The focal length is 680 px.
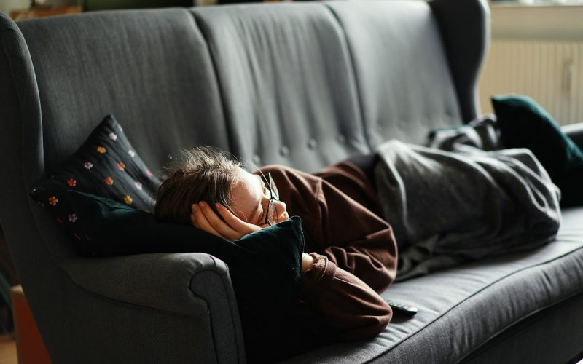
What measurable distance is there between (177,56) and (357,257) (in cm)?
78

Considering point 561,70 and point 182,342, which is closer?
point 182,342

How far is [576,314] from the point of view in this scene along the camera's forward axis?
5.78ft

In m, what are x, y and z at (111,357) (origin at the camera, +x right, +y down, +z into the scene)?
(-0.35, 0.34, 1.33)

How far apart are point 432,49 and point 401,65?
0.71ft

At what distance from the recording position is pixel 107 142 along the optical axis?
1533 millimetres

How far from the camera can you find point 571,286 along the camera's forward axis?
1.71 metres

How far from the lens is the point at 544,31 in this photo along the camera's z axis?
11.1 ft

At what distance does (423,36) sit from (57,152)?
161cm

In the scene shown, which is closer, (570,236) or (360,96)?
(570,236)

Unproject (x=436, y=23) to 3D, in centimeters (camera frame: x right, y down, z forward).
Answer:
(59, -64, 275)

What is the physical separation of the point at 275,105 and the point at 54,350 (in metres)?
0.98

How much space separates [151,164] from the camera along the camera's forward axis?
1.75 m

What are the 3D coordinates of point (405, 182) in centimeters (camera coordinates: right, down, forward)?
(31, 0, 183)

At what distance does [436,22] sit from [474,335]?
163 cm

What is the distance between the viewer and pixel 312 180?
166 cm

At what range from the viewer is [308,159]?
7.09 feet

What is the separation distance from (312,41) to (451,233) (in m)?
0.82

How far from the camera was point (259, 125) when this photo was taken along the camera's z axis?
6.71 feet

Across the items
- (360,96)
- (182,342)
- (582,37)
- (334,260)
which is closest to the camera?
(182,342)

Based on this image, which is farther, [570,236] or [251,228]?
[570,236]

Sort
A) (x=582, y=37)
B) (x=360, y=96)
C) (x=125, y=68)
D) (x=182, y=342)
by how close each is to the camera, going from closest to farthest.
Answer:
(x=182, y=342)
(x=125, y=68)
(x=360, y=96)
(x=582, y=37)

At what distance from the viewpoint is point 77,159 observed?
1474 millimetres
